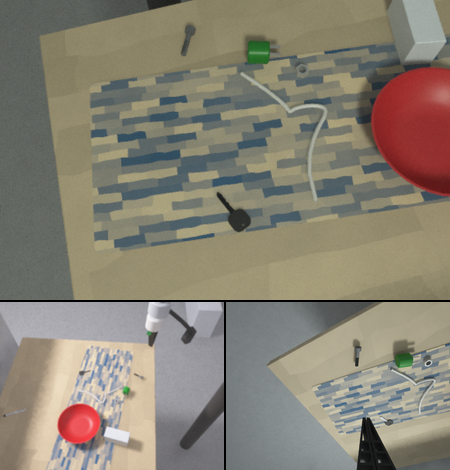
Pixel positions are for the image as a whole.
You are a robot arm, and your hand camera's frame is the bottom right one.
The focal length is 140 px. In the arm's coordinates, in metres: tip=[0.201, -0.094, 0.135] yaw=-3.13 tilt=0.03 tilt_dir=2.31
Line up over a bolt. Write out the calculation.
Bolt: pixel (357, 349)
Going straight down, the gripper lands at: (350, 344)
Gap right in the image ≈ 0.016 m
Gap up in the image ≈ -0.005 m
Image right, in the arm's axes = (cos(yaw), sin(yaw)) = (cos(-3.13), sin(-3.13)) = (-1.000, -0.012)
Image up, in the arm's axes = (-sin(yaw), cos(yaw)) = (0.012, -1.000)
Move = gap right × image right + gap up × image up = 0.016 × (-1.000, -0.012) + (-0.005) × (0.012, -1.000) = (-0.016, 0.005) m
New position = tip + move = (0.201, -0.094) + (-0.016, 0.005) = (0.185, -0.089) m
Length of the move = √((-0.016)² + 0.005²) = 0.017 m
Lined up to begin with (within 0.02 m)? 0.017 < 0.02, so yes
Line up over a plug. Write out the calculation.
Plug: pixel (404, 360)
Going straight down, the gripper lands at: (350, 344)
Gap right in the image ≈ 0.117 m
Gap up in the image ≈ -0.023 m
Image right, in the arm's axes = (cos(yaw), sin(yaw)) = (cos(-3.13), sin(-3.13)) = (-1.000, -0.012)
Image up, in the arm's axes = (-sin(yaw), cos(yaw)) = (0.012, -1.000)
Move = gap right × image right + gap up × image up = 0.117 × (-1.000, -0.012) + (-0.023) × (0.012, -1.000) = (-0.117, 0.022) m
New position = tip + move = (0.201, -0.094) + (-0.117, 0.022) = (0.084, -0.072) m
Length of the move = √((-0.117)² + 0.022²) = 0.119 m
Lined up to begin with (within 0.02 m)? 0.119 ≥ 0.02, so no
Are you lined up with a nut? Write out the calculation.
Nut: pixel (428, 363)
Going straight down, the gripper lands at: (350, 344)
Gap right in the image ≈ 0.188 m
Gap up in the image ≈ -0.045 m
Image right, in the arm's axes = (cos(yaw), sin(yaw)) = (cos(-3.13), sin(-3.13)) = (-1.000, -0.012)
Image up, in the arm's axes = (-sin(yaw), cos(yaw)) = (0.012, -1.000)
Move = gap right × image right + gap up × image up = 0.188 × (-1.000, -0.012) + (-0.045) × (0.012, -1.000) = (-0.189, 0.043) m
New position = tip + move = (0.201, -0.094) + (-0.189, 0.043) = (0.012, -0.051) m
Length of the move = √((-0.189)² + 0.043²) = 0.194 m
Lined up (within 0.02 m)? 0.194 ≥ 0.02, so no
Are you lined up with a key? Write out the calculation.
Key: pixel (387, 421)
Going straight down, the gripper lands at: (350, 344)
Gap right in the image ≈ 0.134 m
Gap up in the image ≈ -0.257 m
Image right, in the arm's axes = (cos(yaw), sin(yaw)) = (cos(-3.13), sin(-3.13)) = (-1.000, -0.012)
Image up, in the arm's axes = (-sin(yaw), cos(yaw)) = (0.012, -1.000)
Move = gap right × image right + gap up × image up = 0.134 × (-1.000, -0.012) + (-0.257) × (0.012, -1.000) = (-0.137, 0.255) m
New position = tip + move = (0.201, -0.094) + (-0.137, 0.255) = (0.064, 0.161) m
Length of the move = √((-0.137)² + 0.255²) = 0.289 m
Lined up (within 0.02 m)? 0.289 ≥ 0.02, so no
